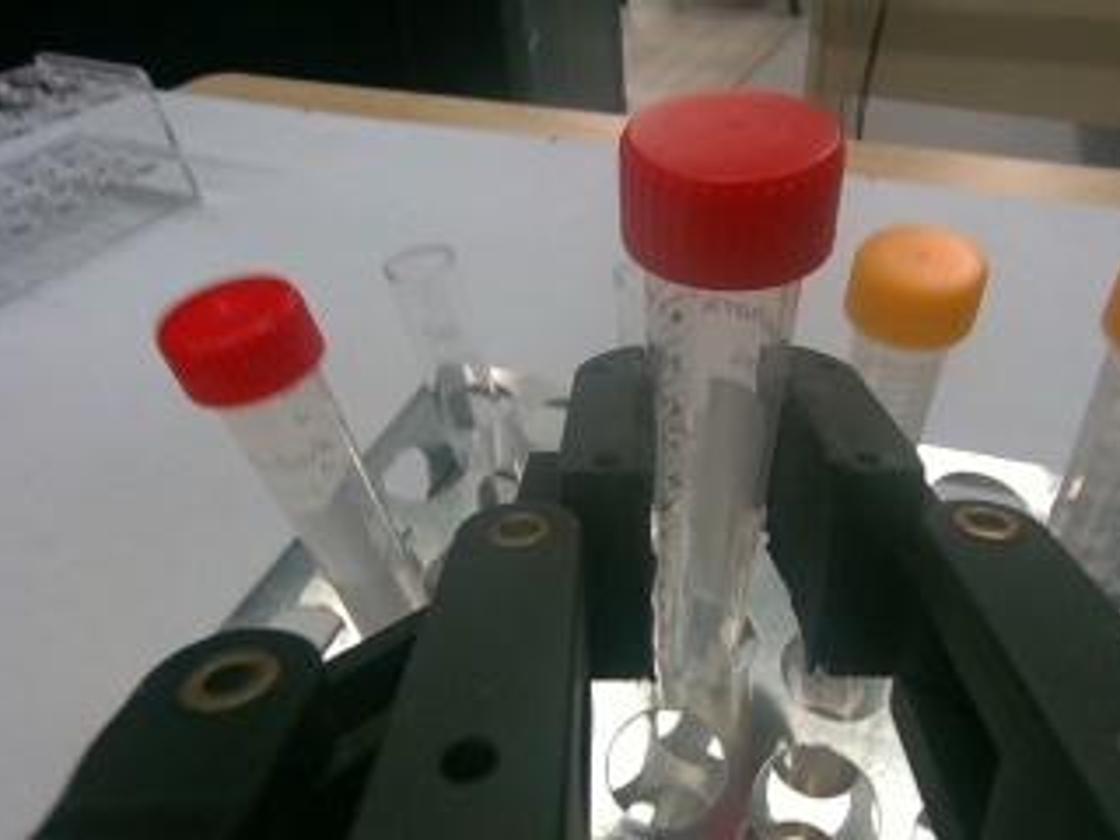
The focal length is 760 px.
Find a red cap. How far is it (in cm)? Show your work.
Position in the image: (239, 341)
Endpoints: (175, 372), (306, 306)
Apparent size = √((306 - 175)² + (372 - 306)²) = 147 px
Physical size ≈ 2.0 cm
Depth = focal length · physical size / apparent size = 760 · 2.0 / 147 = 10.3 cm
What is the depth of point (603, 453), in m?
0.078
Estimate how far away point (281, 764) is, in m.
0.052
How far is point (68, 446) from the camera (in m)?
0.287
